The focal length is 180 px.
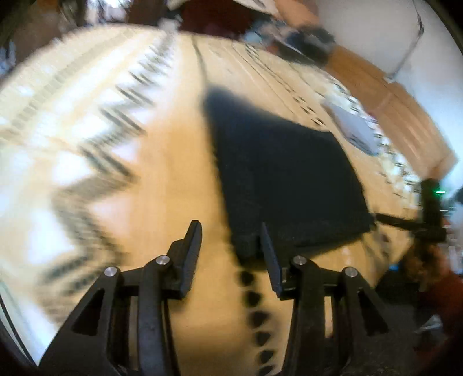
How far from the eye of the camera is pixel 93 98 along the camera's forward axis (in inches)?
6.95

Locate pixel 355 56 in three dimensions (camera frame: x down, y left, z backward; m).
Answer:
(-1.082, -1.067, -0.912)

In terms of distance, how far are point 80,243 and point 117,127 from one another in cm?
13.0

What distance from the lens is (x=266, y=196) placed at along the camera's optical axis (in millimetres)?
162

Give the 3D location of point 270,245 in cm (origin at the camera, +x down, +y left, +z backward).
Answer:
(3.2, -2.2, -9.2)

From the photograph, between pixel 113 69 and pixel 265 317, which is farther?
pixel 113 69

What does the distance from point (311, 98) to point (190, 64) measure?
1.843ft

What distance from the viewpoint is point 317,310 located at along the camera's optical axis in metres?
0.05

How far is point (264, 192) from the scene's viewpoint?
0.16m

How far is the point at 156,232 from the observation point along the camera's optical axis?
121mm

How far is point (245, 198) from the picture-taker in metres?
0.15

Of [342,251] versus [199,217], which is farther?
[342,251]

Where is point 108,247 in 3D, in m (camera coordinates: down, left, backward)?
(0.043, 0.083, -0.099)

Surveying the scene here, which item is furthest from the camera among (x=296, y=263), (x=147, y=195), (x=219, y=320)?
(x=147, y=195)

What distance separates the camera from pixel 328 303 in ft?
0.44

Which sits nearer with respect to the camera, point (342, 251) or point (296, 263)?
point (296, 263)

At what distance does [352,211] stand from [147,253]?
0.26 m

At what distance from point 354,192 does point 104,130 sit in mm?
360

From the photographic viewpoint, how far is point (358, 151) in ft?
1.77

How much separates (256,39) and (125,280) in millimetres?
1734

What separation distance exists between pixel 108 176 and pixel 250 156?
0.14 meters

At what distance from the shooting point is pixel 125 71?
0.805ft

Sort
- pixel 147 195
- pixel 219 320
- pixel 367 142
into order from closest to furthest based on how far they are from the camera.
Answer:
1. pixel 219 320
2. pixel 147 195
3. pixel 367 142
